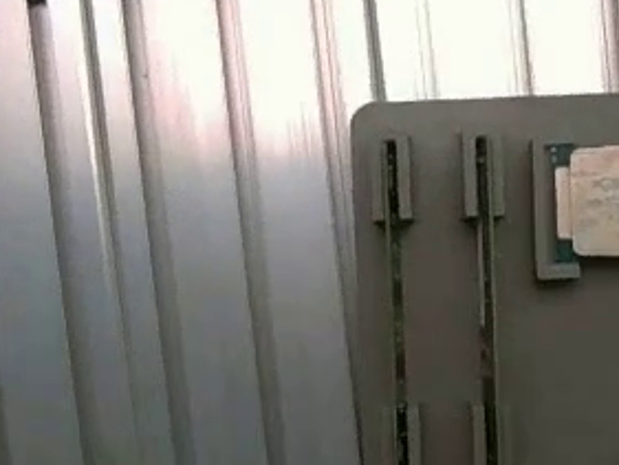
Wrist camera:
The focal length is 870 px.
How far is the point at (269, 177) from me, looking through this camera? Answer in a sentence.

The image puts the point at (269, 177) at a depth of 370 mm.

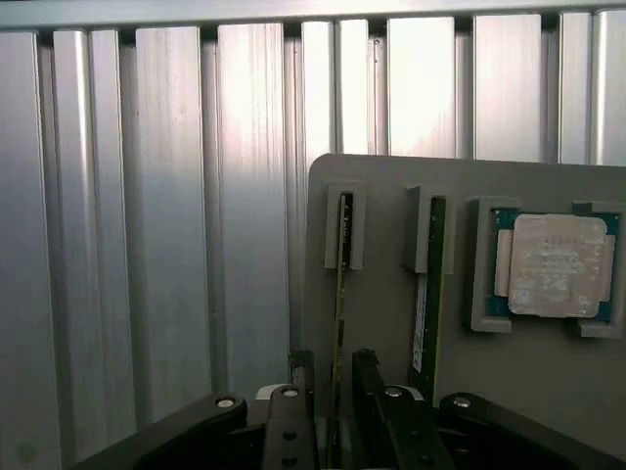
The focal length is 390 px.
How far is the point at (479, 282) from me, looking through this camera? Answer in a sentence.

The image puts the point at (479, 282) at a depth of 163 mm.

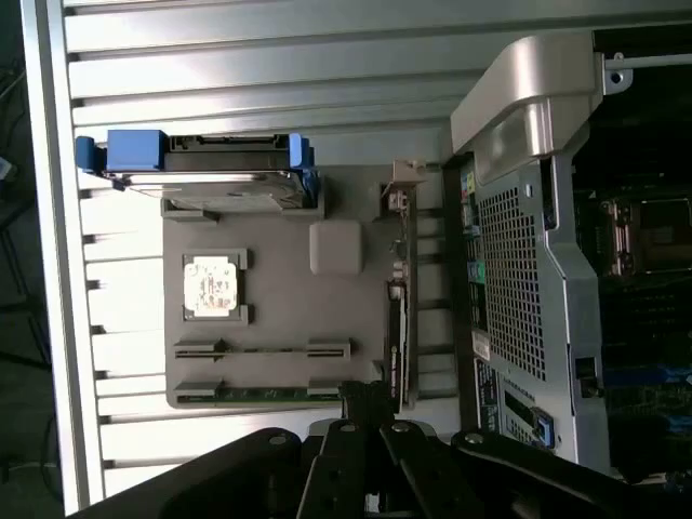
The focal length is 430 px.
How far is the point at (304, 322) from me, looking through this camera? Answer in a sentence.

The image puts the point at (304, 322) at a depth of 358 mm.

